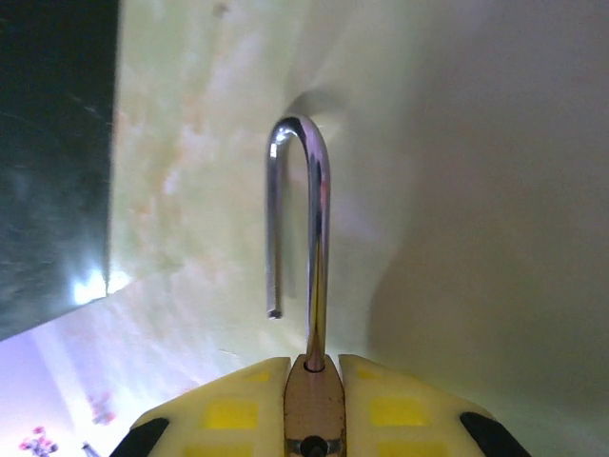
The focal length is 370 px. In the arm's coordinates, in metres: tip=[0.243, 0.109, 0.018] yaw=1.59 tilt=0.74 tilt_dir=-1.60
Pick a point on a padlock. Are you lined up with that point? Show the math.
Padlock: at (312, 405)
Spot straight below the gripper: (335, 356)
Offset right in the picture ≈ 0.010 m (measured in the arm's xy plane; from this camera angle, the point appears left of the landing spot)
Offset up in the picture ≈ 0.008 m (measured in the arm's xy plane; from this camera angle, the point appears below the landing spot)
Picture right, in the arm's axes = (cos(yaw), sin(yaw)) = (cos(1.59), sin(1.59)) = (-0.019, 1.000)
Picture up, in the arm's axes = (-sin(yaw), cos(yaw)) = (-1.000, -0.019)
Move = offset right × picture right + offset up × picture up = 0.010 × (-0.019, 1.000) + 0.008 × (-1.000, -0.019) = (-0.008, 0.010) m
Goal = tip + move = (0.243, 0.109) + (-0.008, 0.010) = (0.235, 0.119) m
Distance to move = √((-0.008)² + 0.010²) = 0.013 m
Lined up (within 0.02 m)? 0.013 < 0.02, so yes
